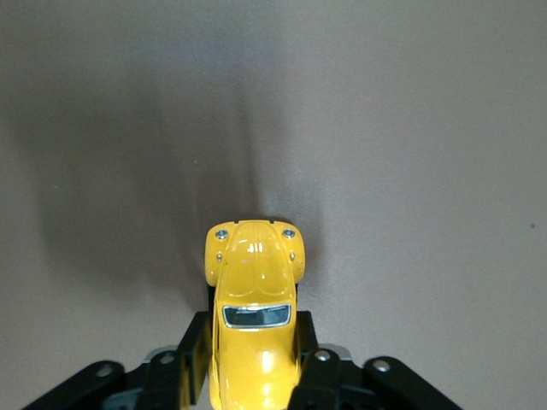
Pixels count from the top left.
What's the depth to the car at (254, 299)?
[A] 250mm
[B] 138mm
[B]
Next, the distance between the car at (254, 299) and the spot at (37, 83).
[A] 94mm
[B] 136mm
[B]
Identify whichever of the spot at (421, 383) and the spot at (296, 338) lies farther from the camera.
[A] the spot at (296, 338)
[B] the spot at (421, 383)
[A]
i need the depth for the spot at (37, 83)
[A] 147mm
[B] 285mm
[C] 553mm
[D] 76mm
[A]
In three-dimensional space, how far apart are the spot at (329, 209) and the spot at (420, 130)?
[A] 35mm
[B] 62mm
[B]
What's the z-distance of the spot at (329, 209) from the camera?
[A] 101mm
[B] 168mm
[B]
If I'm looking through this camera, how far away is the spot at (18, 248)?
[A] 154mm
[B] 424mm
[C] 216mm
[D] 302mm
[A]
